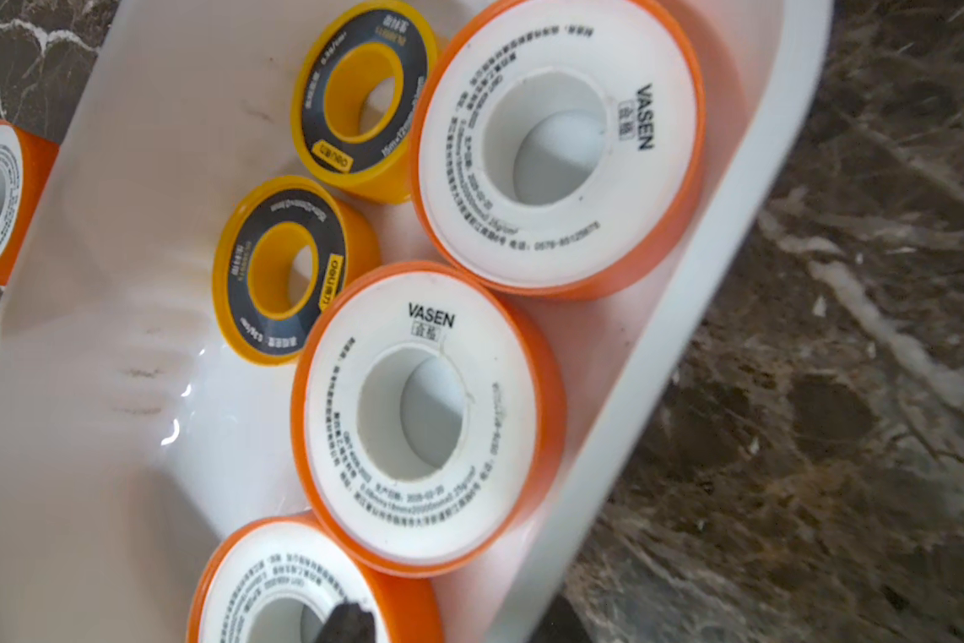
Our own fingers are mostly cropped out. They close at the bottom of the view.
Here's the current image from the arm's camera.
Is the gripper pointing at the sealing tape at pixel (560,122) tightly enough, meaning within 3 centimetres? Reply YES or NO.

NO

What is the forward (approach-axis) distance from the jaw tips to the sealing tape at pixel (560,122)? Answer in a sentence.

The along-axis distance from the fingertips to the sealing tape at pixel (560,122) works out to 8.9 centimetres.

